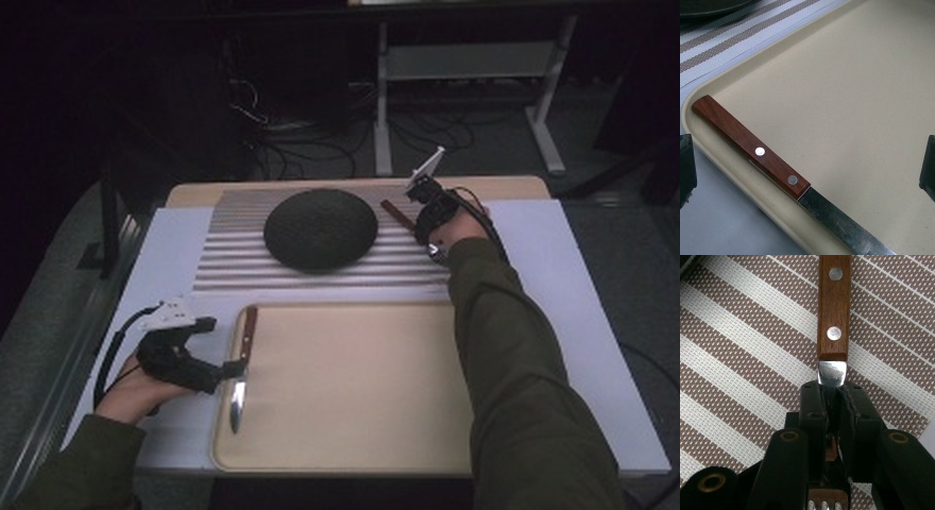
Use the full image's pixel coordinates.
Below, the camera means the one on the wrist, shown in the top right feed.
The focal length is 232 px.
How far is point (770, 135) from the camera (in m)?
0.168
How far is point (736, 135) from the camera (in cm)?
15.4
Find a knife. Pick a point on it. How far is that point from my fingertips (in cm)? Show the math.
Where the fingertips would meet: pixel (807, 143), depth ≈ 11.4 cm
Knife: pixel (753, 148), depth ≈ 15.0 cm
Forward = object depth − fingertip depth = 15.0 − 11.4 = 3.6 cm
Right of the fingertips ≈ -3.1 cm
Down from the fingertips ≈ 0.6 cm
Total distance = √(forward² + right² + down²) = √(3.6² + (-3.1)² + 0.6²) = 4.8 cm
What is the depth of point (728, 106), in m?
0.178
